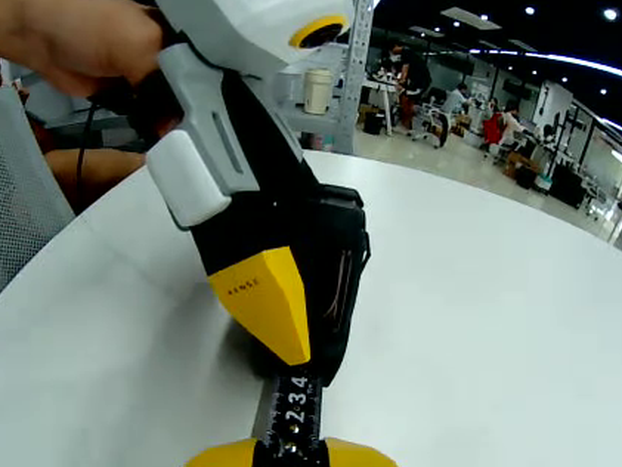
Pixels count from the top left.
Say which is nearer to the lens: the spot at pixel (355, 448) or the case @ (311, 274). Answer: the spot at pixel (355, 448)
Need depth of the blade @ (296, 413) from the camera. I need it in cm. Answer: 11.6 cm
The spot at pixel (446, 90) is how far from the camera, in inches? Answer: 175.7 in
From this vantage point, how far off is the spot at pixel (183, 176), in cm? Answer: 10.2 cm
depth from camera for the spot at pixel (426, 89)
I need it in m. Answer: 3.948 m
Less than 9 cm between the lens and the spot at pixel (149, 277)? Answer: no
